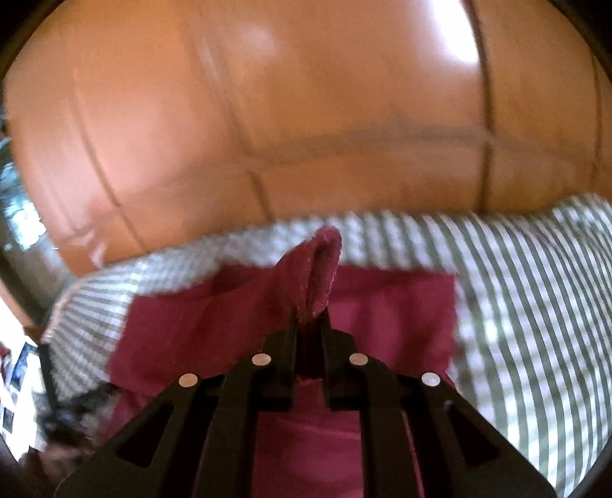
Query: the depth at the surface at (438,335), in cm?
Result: 18.0 cm
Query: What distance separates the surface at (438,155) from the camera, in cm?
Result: 30.4 cm
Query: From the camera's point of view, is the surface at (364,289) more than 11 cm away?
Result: Yes
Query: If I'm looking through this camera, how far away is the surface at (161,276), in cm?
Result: 40.7 cm
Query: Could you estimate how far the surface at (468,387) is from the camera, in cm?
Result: 15.2 cm
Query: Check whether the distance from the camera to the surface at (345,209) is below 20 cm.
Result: No
